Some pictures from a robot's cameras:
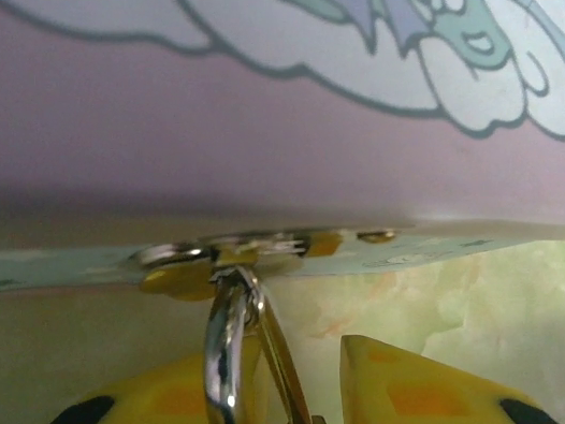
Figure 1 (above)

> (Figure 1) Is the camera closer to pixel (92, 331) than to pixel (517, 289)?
Yep
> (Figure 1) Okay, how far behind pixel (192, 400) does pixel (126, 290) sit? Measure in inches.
0.8
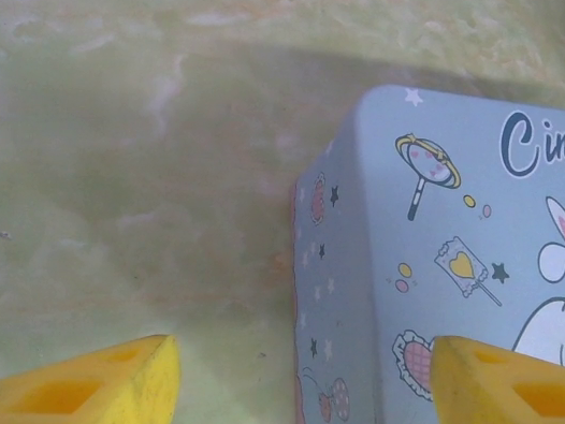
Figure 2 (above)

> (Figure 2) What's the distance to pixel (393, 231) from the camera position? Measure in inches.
4.4
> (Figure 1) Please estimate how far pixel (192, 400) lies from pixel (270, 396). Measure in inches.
1.4
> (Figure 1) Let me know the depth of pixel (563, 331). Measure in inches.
6.8
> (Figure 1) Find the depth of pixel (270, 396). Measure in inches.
4.0
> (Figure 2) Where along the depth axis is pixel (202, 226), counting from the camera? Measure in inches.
6.8
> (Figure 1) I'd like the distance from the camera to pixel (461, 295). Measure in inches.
5.7
